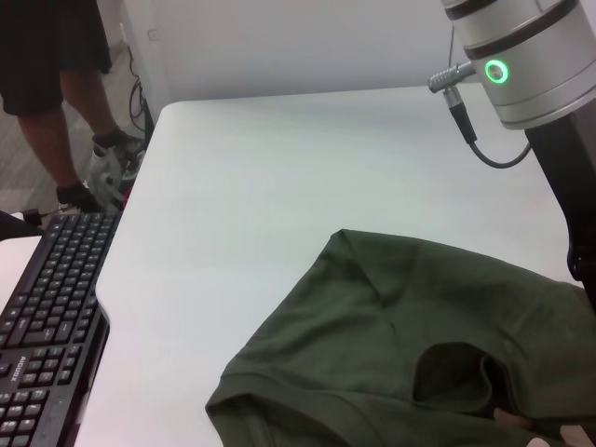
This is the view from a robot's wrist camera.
(1) I want to know how far the point at x=303, y=71 is from the camera.
Solution: ~29.7 inches
(2) Identify whichever of the point at x=582, y=167 and the point at x=348, y=400 lies farther from the camera.
Solution: The point at x=348, y=400
(3) Find the distance between the point at x=105, y=353 and the camera.
Solution: ~16.0 inches
(4) Need depth of the point at x=266, y=90 from the camera.
Solution: ~30.3 inches
(5) Does the camera see the point at x=295, y=222 from a shorter distance than the point at x=580, y=89? True or false?
Solution: False
(6) Using depth, how far is the point at x=348, y=400 from the point at x=295, y=222?
Solution: ~8.3 inches
(7) How far does the point at x=582, y=167 sit from the point at x=580, y=89?
Solution: ~1.6 inches
